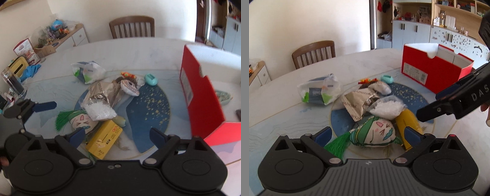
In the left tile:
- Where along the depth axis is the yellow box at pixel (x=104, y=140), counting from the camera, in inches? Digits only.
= 7.4
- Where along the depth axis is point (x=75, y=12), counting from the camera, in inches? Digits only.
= 34.8
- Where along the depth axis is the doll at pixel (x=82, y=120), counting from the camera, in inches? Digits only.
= 8.5
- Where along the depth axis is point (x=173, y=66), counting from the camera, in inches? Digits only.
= 12.8
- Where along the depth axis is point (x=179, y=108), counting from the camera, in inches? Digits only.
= 9.2
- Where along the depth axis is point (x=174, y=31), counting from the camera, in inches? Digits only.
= 36.8
